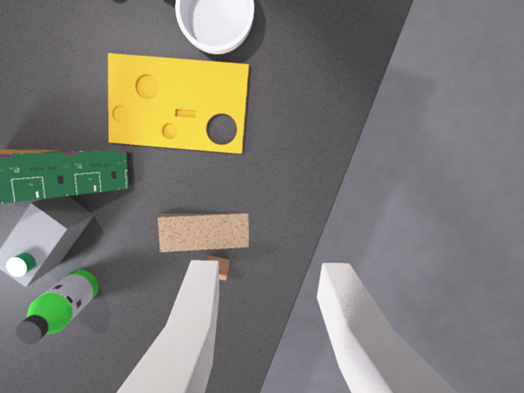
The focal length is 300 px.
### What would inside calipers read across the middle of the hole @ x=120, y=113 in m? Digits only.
0.021

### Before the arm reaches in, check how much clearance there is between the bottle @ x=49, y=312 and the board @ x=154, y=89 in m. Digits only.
0.199

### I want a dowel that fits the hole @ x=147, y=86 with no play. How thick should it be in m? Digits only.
0.031

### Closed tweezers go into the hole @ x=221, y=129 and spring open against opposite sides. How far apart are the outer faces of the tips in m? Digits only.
0.042

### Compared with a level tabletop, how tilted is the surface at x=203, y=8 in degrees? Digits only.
0

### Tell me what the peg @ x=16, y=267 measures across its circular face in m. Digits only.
0.025

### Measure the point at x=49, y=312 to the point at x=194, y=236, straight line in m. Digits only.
0.196

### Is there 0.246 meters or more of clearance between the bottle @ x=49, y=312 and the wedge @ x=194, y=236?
no

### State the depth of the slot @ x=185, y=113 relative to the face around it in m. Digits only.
0.005

